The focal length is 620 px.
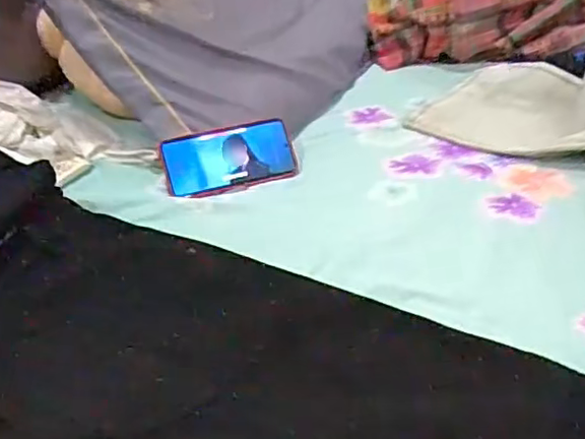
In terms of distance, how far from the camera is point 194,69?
30.29 inches

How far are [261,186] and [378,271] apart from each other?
0.655 ft

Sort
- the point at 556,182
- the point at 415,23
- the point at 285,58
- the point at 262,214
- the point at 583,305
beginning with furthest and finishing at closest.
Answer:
the point at 415,23, the point at 285,58, the point at 556,182, the point at 262,214, the point at 583,305

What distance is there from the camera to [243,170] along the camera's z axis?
2.458ft

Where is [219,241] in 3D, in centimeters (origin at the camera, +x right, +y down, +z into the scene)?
(-7.0, 2.1, 59.4)

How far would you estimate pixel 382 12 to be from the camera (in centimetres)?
102.0

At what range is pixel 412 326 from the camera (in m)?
0.528

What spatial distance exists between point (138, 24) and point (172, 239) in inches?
12.38

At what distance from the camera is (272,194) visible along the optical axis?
2.286 feet

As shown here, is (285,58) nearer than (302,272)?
No

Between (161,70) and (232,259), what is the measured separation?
0.297 metres

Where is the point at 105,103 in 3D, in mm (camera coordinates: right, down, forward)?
(-256, -159, 835)

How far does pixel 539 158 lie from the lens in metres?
0.762

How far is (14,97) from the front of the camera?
2.539 feet

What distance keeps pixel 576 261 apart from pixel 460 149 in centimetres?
22.7

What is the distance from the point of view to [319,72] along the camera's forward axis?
88.0 cm

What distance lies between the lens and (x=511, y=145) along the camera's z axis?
785 mm

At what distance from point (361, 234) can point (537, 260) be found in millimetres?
170

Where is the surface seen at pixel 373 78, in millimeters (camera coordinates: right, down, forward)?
(122, -213, 949)

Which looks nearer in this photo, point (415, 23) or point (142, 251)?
point (142, 251)

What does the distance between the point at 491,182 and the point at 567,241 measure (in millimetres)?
120

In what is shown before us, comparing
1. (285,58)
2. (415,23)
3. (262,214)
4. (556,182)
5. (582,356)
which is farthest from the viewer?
(415,23)
